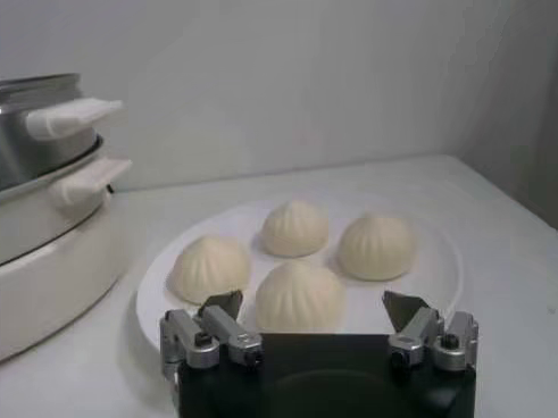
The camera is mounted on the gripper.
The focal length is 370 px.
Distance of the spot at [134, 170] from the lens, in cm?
Approximately 69 cm.
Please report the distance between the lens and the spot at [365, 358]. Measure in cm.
Approximately 15 cm.
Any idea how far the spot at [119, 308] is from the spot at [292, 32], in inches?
Approximately 19 in.
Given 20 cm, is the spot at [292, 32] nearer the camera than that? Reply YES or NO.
NO.
